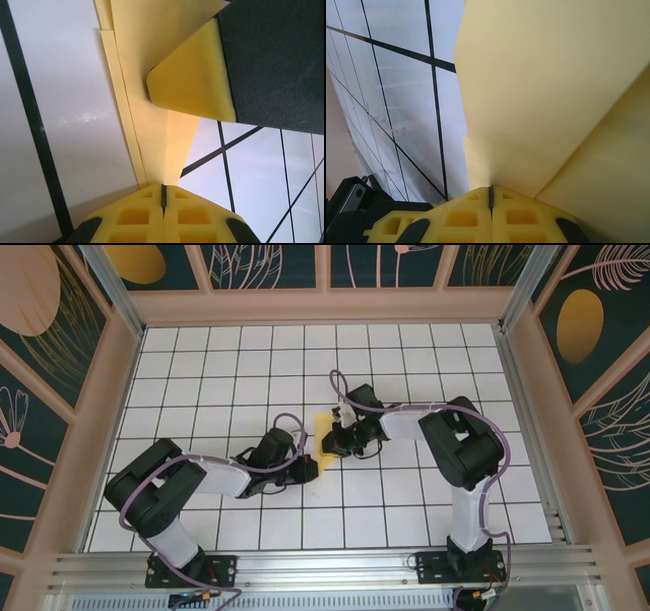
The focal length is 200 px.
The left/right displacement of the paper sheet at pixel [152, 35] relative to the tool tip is 0.6 centimeters left.
